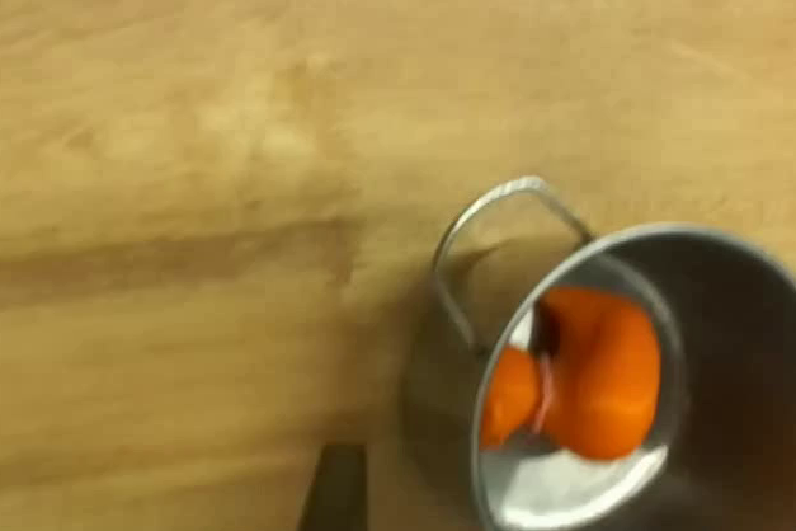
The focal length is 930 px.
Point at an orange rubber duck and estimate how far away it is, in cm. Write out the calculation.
Pixel: (575, 394)
Endpoints: (565, 447), (582, 288)
Size in the image = √((582 - 565)² + (447 - 288)²) = 160 px
True size ≈ 4.4 cm
Distance from the camera = focal length × true size / size in the image = 930 × 4.4 / 160 = 25.6 cm
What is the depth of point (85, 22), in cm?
22.3
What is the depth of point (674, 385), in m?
0.278
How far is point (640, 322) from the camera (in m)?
0.251
